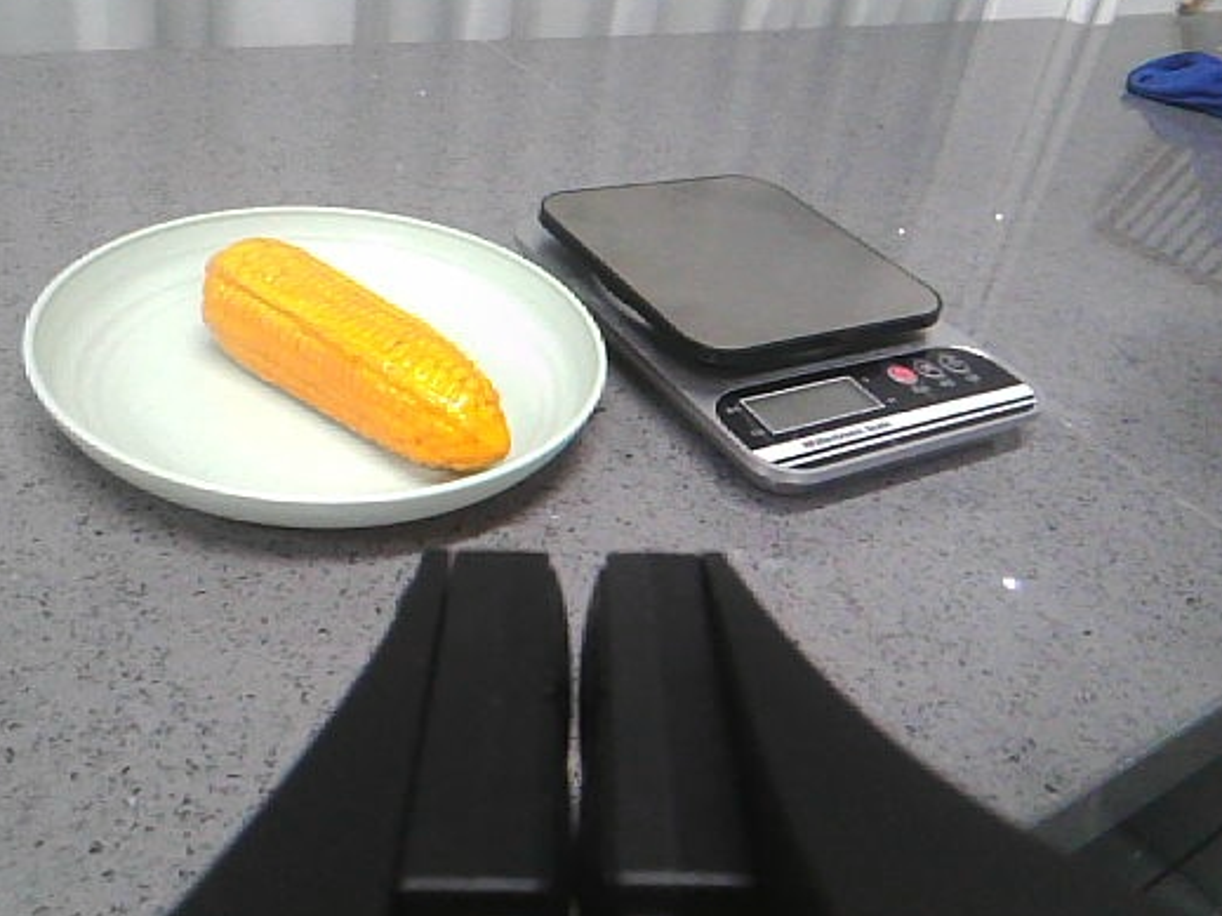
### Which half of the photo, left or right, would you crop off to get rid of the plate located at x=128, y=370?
left

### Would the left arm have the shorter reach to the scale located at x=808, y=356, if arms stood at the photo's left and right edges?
no

